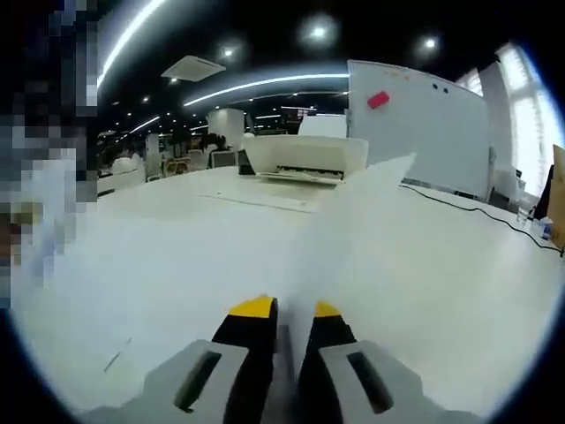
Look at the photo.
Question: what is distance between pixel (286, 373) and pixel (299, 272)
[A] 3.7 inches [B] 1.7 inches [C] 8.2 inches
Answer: [A] 3.7 inches

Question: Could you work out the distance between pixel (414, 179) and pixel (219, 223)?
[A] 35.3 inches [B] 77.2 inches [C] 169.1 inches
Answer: [A] 35.3 inches

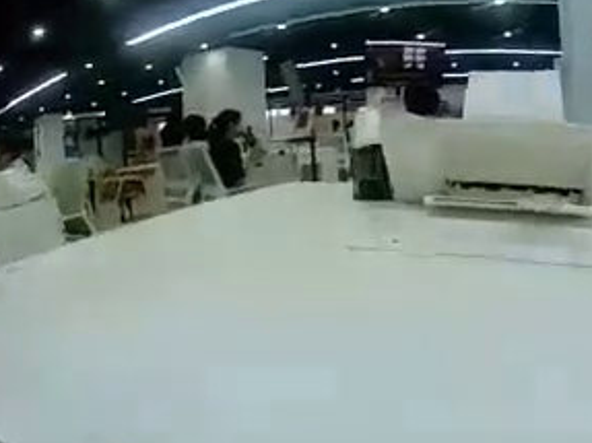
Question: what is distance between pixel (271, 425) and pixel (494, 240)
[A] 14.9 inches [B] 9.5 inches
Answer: [A] 14.9 inches

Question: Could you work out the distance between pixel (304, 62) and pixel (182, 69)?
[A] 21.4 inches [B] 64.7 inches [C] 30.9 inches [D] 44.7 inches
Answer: [B] 64.7 inches

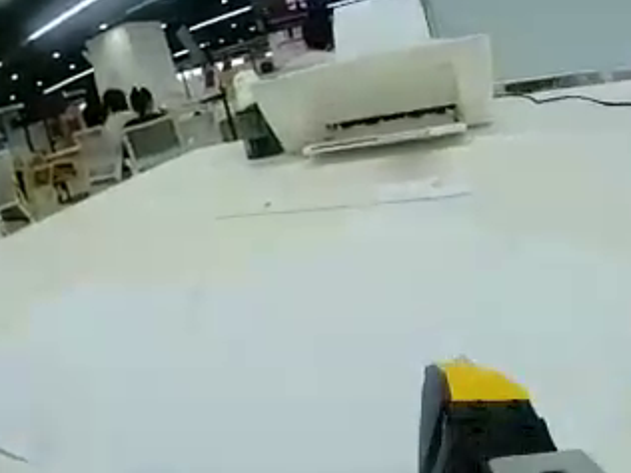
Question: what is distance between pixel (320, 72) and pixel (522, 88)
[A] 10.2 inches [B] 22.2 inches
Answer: [B] 22.2 inches

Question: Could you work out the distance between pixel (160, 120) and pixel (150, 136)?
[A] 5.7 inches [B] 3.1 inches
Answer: [A] 5.7 inches

